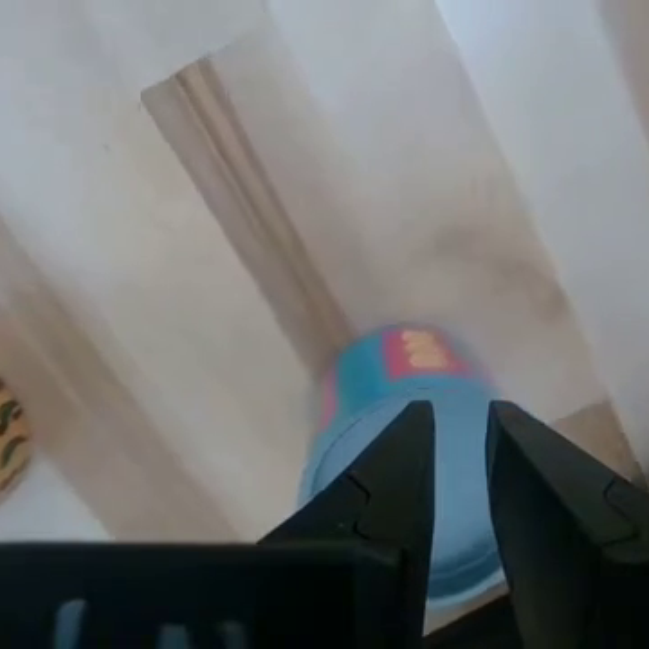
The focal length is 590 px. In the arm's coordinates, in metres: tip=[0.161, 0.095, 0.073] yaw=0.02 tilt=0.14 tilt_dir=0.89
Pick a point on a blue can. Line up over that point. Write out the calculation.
Blue can: pixel (406, 363)
Where the gripper would land: (432, 355)
Error right in the image ≈ -0.007 m
Error up in the image ≈ -0.003 m
Image right, in the arm's axes = (cos(yaw), sin(yaw)) = (cos(0.02), sin(0.02)) = (1.000, 0.020)
Image up, in the arm's axes = (-sin(yaw), cos(yaw)) = (-0.020, 1.000)
Move = error right × image right + error up × image up = -0.007 × (1.000, 0.020) + (-0.003) × (-0.020, 1.000) = (-0.007, -0.003) m
Target = tip + move = (0.161, 0.095) + (-0.007, -0.003) = (0.154, 0.092) m
Distance to move = √((-0.007)² + (-0.003)²) = 0.008 m
Lined up before the move (within 0.02 m)? 0.008 < 0.02, so yes
